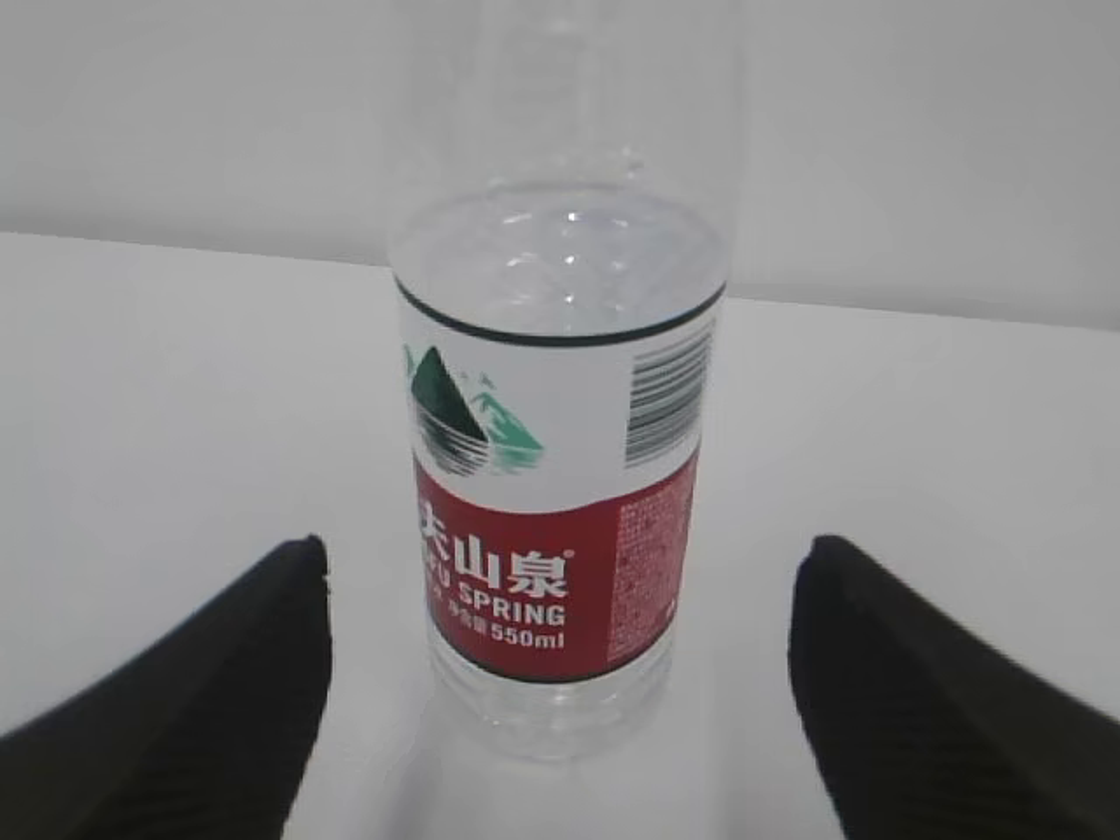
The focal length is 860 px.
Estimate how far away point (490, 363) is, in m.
0.14
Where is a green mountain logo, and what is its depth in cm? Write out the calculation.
Pixel: (476, 433)
Edges: (411, 380), (513, 473)
Size in pixels = sqrt((513 - 411)^2 + (473 - 380)^2) = 138 px
Physical size: about 2.6 cm
Depth = focal length * physical size / size in pixels = 860 * 2.6 / 138 = 16.2 cm
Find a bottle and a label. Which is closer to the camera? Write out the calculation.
Bottle: at (566, 139), depth: about 38.8 cm
Label: at (557, 441), depth: about 15.0 cm
Compare the depths: 15.0 < 38.8
Closer: label
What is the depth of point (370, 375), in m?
0.35
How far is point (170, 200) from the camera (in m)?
0.44
